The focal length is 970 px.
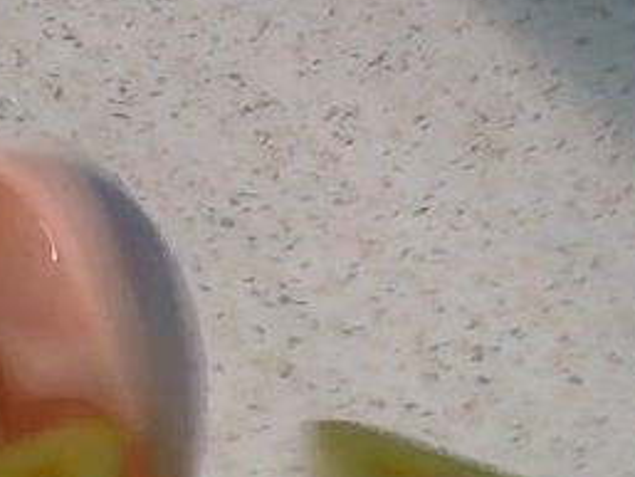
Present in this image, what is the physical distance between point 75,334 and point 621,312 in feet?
0.783

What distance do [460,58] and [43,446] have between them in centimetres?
24.5

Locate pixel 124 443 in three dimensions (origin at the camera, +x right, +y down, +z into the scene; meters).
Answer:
(-0.019, 0.019, 0.094)

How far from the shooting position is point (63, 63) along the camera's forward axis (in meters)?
0.305

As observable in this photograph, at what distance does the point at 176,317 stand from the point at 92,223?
0.014 meters

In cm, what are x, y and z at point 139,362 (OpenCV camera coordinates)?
(-1.7, 1.1, 9.2)

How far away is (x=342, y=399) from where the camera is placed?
0.976ft

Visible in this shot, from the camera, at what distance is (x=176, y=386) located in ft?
0.312

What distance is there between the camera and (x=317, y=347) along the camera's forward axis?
29.9 cm

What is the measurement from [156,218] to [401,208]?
0.248 ft

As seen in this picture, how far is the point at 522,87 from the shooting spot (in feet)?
1.008

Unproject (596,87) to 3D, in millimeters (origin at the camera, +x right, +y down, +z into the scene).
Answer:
(86, -47, 308)

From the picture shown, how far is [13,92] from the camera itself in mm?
304

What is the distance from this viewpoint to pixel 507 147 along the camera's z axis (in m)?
0.305

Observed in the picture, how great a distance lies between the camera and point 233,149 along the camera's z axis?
0.996ft

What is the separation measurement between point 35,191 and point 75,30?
23.6 cm

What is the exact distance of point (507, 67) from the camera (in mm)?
308

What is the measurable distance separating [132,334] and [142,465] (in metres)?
0.014
